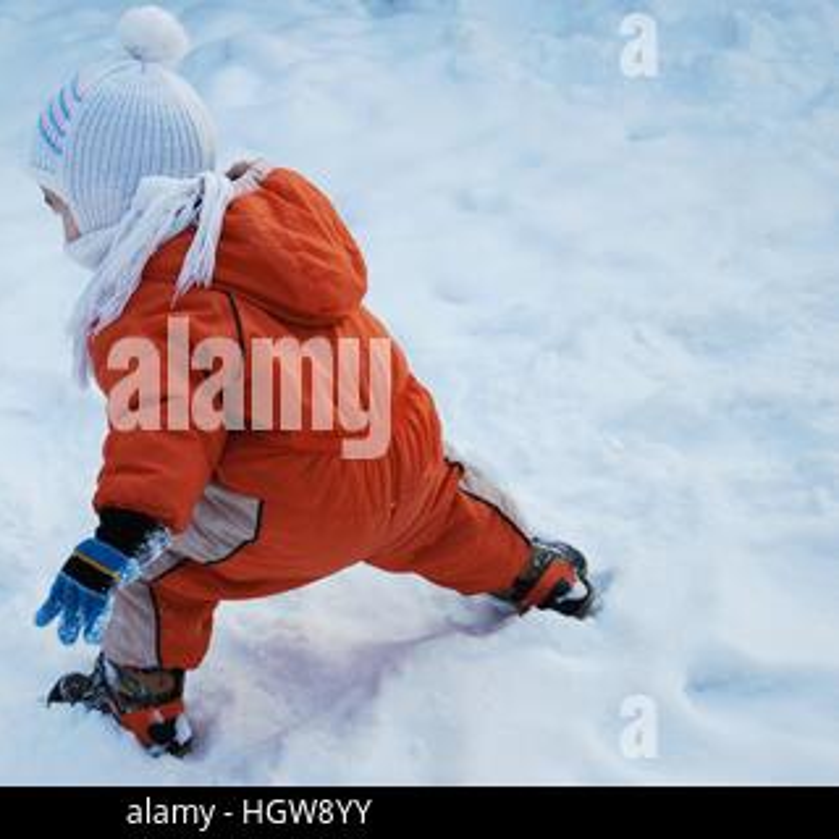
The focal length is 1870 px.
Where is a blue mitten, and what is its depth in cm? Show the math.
Location: (87, 591)
Edges: (58, 635), (111, 546)
Size in the image = √((111 − 58)² + (635 − 546)²) = 104 px
Real size ≈ 10.3 cm
Depth = focal length × real size / size in the image = 1870 × 10.3 / 104 = 185.2 cm
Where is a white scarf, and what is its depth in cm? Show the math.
Location: (142, 245)
Edges: (69, 326), (263, 163)
Size in the image = √((263 − 69)² + (326 − 163)²) = 253 px
Real size ≈ 26.6 cm
Depth = focal length × real size / size in the image = 1870 × 26.6 / 253 = 196.6 cm
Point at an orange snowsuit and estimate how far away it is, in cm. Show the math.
Location: (268, 465)
Edges: (242, 197), (305, 580)
Size in the image = √((305 − 242)² + (580 − 197)²) = 388 px
Real size ≈ 42.3 cm
Depth = focal length × real size / size in the image = 1870 × 42.3 / 388 = 203.9 cm
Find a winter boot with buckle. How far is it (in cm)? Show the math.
Location: (132, 703)
Edges: (66, 675), (190, 727)
Size in the image = √((190 − 66)² + (727 − 675)²) = 134 px
Real size ≈ 15.2 cm
Depth = focal length × real size / size in the image = 1870 × 15.2 / 134 = 212.1 cm
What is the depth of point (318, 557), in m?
2.076
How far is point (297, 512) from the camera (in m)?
2.025
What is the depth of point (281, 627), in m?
2.331
